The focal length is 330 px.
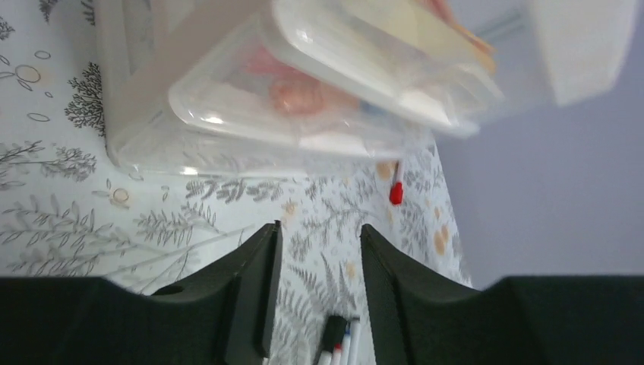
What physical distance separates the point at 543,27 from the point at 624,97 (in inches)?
22.69

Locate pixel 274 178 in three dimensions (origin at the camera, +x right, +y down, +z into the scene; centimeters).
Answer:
(-4.1, -0.7, 27.6)

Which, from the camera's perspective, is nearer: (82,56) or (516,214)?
(82,56)

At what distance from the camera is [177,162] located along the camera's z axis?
19.9cm

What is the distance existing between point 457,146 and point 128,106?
638 millimetres

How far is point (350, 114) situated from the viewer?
0.634 ft

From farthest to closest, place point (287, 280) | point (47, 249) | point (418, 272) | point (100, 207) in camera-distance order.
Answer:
point (287, 280) > point (100, 207) > point (47, 249) > point (418, 272)

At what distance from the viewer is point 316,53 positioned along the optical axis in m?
0.11

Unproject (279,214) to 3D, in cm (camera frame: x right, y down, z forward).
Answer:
(-3.7, 2.3, 27.0)

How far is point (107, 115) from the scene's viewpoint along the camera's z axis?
178mm

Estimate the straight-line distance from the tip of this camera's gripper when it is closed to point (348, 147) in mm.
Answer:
100

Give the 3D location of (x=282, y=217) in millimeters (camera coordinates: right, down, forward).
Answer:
(-34, 26, 271)

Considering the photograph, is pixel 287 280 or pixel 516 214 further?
pixel 516 214

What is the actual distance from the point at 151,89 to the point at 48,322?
5.26 inches

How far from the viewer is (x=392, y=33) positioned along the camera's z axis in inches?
4.93

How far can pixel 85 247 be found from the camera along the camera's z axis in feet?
0.53

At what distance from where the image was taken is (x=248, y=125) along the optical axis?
162 mm

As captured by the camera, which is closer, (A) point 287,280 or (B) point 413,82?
(B) point 413,82

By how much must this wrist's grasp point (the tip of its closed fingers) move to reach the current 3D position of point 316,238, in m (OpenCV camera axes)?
(-0.004, 0.029, 0.148)

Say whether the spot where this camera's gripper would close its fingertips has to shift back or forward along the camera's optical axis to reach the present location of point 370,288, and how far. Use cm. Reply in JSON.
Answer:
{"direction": "back", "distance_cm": 2.8}

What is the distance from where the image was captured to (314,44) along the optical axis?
105mm

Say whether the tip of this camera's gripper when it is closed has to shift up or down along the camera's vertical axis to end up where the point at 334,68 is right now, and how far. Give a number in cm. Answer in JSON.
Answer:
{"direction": "up", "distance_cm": 5.9}

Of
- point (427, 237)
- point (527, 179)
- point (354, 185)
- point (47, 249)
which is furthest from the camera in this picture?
point (527, 179)

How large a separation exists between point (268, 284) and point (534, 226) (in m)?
0.63

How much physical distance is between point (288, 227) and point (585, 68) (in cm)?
21.5

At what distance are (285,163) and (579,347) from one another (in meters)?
0.24

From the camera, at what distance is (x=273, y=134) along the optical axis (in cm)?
17.6
